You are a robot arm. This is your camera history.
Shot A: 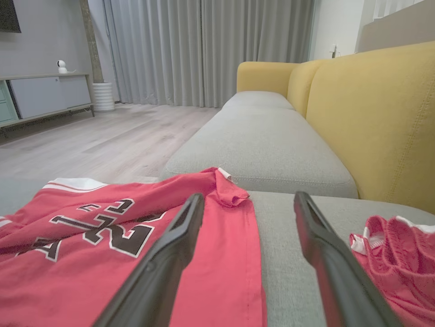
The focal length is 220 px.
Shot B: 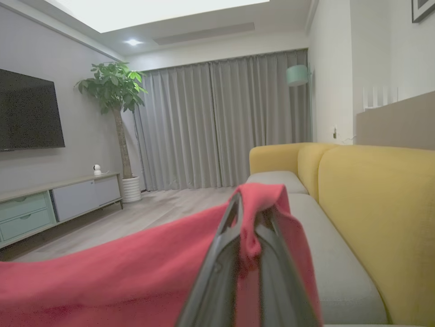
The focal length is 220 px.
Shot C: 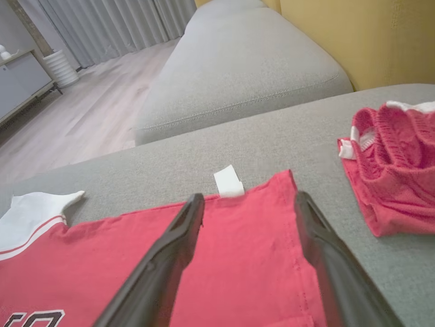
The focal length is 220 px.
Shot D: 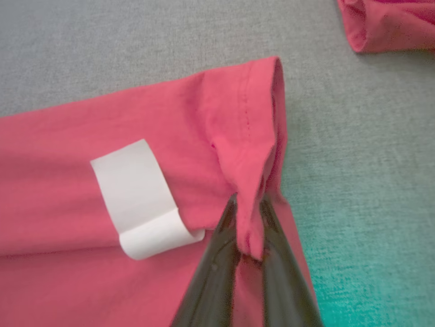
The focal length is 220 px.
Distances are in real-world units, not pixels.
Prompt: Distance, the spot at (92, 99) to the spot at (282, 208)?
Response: 0.122 m

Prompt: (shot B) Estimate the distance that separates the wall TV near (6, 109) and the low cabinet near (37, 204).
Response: 0.899 m

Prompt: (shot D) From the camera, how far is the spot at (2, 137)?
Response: 0.140 m

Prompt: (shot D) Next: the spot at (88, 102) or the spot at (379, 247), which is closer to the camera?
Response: the spot at (379, 247)

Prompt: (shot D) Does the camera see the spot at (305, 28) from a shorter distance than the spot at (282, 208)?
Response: nope

